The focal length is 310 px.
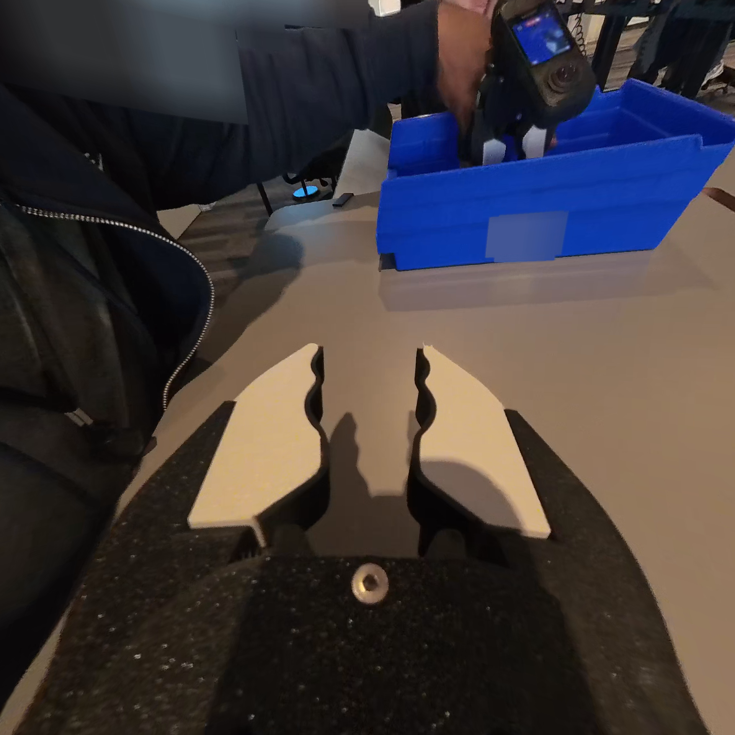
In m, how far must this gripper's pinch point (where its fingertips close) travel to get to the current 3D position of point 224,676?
0.116

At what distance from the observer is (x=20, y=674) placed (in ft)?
0.584

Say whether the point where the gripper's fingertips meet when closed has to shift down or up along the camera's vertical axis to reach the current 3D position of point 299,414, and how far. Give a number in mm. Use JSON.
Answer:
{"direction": "down", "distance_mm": 22}

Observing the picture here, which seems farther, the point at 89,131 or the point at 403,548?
the point at 89,131

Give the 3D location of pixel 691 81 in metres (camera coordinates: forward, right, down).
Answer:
(2.020, 2.123, -1.875)

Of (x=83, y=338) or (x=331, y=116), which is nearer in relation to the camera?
(x=83, y=338)

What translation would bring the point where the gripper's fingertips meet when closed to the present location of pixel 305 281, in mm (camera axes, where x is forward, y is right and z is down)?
(239, -78, -99)

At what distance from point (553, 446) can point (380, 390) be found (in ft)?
0.422

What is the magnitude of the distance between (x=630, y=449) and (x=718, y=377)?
0.094 metres

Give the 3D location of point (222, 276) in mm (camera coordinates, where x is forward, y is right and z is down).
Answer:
(1968, -925, -583)

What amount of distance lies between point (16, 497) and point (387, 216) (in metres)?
0.336

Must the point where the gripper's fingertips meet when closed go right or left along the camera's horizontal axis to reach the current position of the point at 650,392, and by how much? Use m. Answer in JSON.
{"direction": "right", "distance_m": 0.200}

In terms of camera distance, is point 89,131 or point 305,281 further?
point 305,281

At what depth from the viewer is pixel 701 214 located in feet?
1.114

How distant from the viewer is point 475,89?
0.317m

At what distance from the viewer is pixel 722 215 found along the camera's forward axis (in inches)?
13.07

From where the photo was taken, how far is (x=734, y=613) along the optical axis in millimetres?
142

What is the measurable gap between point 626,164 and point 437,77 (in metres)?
0.213

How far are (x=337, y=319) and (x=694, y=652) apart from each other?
1.028 feet

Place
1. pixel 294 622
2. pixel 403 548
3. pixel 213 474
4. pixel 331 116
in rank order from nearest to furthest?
pixel 294 622 → pixel 213 474 → pixel 403 548 → pixel 331 116

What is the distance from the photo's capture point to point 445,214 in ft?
0.979

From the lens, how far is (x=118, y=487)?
23.3cm

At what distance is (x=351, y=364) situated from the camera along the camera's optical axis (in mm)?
282

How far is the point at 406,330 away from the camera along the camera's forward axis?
0.981ft

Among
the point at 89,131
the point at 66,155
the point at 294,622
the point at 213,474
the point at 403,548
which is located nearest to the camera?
the point at 294,622

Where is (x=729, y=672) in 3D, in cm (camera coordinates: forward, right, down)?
(13.1, 15.4, 13.0)

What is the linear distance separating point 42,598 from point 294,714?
0.258m
